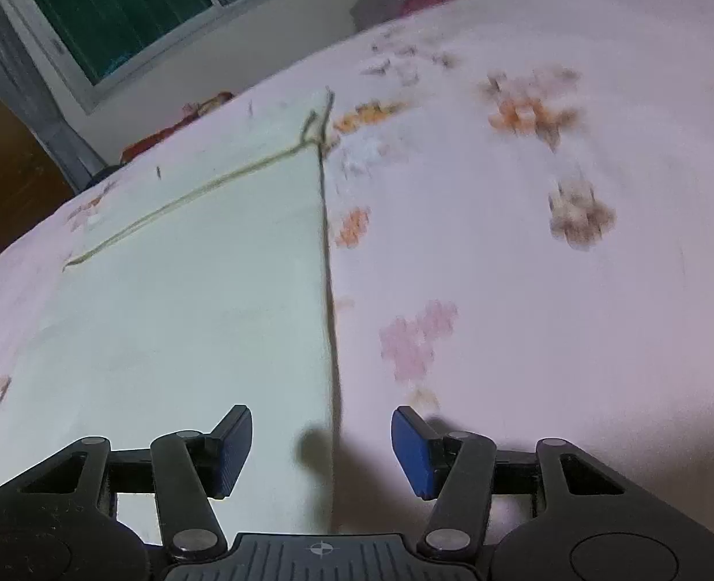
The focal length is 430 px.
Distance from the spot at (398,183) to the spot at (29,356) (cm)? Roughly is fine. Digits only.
38

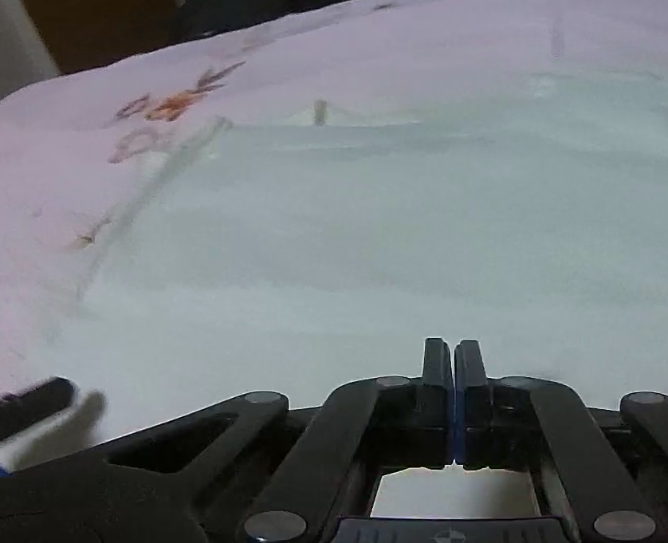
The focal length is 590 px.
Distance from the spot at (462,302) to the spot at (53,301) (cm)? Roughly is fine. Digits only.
27

